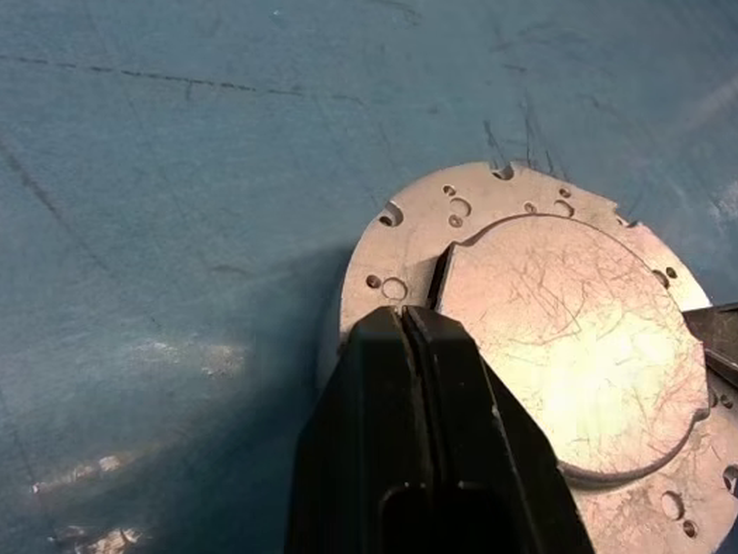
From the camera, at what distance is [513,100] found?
0.226 m

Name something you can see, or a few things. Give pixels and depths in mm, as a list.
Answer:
- lid (564, 346): 116 mm

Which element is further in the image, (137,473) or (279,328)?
(279,328)

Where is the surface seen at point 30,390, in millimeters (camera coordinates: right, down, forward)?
(-63, 21, 100)

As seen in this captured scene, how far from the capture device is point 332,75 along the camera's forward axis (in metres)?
0.180

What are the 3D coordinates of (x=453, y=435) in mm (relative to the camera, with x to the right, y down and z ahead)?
(10, 19, 65)

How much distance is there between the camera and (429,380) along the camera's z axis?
0.243ft

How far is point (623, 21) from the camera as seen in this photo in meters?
0.334

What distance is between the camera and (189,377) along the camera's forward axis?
117 millimetres

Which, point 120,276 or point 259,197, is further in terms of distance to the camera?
point 259,197

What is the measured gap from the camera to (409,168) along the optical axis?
7.01 inches

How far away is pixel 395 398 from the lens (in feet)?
0.230

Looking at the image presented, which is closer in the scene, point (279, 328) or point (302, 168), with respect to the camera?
point (279, 328)

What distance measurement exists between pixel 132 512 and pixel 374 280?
6.5 cm

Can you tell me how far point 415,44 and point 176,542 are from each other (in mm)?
182

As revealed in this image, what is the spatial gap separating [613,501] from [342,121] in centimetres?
12.7

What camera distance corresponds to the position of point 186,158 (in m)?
0.139

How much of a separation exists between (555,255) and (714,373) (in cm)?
4.8
